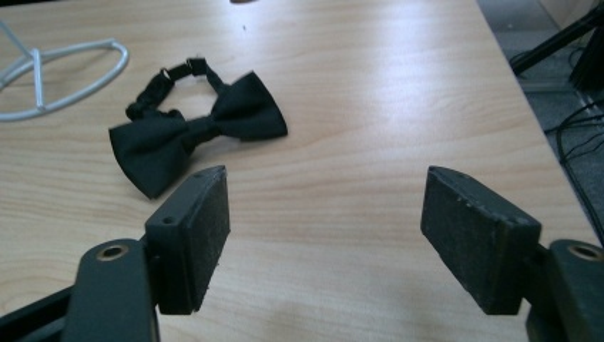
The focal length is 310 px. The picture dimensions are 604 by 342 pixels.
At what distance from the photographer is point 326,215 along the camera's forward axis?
152 millimetres

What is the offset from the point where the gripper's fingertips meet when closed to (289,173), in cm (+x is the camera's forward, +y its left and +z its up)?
(6.2, 1.5, 0.5)

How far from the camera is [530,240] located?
65 mm

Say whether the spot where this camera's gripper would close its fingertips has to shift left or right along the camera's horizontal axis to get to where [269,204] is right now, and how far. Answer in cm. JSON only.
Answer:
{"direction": "left", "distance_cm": 2.5}

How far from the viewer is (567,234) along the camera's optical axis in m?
0.127

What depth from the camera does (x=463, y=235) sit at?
7.9cm

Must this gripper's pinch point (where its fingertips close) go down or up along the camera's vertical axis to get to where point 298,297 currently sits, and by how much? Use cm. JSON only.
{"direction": "down", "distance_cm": 4.6}

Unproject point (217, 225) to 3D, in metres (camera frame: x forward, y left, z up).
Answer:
(0.089, 0.024, -0.016)

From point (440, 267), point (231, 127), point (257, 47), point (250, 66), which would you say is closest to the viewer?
point (440, 267)

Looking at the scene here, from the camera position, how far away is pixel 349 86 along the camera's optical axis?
222 mm

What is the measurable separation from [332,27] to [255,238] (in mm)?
227

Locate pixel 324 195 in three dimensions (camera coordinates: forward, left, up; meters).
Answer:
(0.160, -0.012, -0.013)

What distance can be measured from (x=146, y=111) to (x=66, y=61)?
209 millimetres

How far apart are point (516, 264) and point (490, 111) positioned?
144mm

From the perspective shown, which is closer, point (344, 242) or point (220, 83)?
point (344, 242)

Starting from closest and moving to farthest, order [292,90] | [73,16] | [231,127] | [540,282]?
[540,282] → [231,127] → [292,90] → [73,16]

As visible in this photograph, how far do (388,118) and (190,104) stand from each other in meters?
0.148

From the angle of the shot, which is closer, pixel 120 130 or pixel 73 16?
pixel 120 130

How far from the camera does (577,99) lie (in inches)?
44.20

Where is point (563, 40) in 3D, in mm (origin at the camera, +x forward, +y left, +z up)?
(1070, -911, 452)

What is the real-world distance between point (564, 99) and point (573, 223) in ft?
4.429

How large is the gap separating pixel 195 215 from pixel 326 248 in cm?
8.0

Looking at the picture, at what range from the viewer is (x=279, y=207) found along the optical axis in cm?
15.9

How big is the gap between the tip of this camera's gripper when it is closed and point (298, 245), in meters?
0.043

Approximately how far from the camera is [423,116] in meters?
0.189

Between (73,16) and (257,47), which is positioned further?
(73,16)

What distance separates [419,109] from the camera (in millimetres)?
194
